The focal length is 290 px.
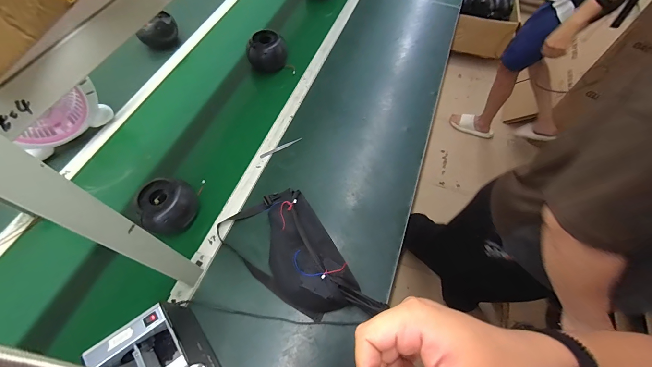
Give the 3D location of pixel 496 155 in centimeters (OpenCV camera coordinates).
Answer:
(97.6, -15.8, 167.5)

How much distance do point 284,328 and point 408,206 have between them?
418 mm

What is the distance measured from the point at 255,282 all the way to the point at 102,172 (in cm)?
68.5

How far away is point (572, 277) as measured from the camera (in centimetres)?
46.4

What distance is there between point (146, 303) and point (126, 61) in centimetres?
78.4

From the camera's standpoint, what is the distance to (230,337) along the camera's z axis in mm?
605

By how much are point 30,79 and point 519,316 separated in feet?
5.31

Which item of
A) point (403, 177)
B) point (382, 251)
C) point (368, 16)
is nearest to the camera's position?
point (382, 251)

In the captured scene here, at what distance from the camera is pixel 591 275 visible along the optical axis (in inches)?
17.30

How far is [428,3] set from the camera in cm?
120.7

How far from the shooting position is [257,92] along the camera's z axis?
102.4cm

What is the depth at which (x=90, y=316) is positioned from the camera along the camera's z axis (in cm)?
64.6

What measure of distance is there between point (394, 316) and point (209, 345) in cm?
53.3

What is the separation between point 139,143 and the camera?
105.9cm

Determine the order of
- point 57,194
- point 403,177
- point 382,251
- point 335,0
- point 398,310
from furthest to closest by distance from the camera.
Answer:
point 335,0
point 403,177
point 382,251
point 57,194
point 398,310

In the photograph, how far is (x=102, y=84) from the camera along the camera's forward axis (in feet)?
3.03

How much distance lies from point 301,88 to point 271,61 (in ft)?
0.44

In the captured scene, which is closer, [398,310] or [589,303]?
[398,310]

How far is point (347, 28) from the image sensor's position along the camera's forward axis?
1.15 meters

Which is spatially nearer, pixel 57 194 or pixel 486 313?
pixel 57 194

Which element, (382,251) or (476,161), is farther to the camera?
(476,161)

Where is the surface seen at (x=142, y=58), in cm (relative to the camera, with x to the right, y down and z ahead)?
(-64.5, -43.9, 102.9)

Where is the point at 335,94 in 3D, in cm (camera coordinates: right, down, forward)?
(3.2, -28.8, 94.8)
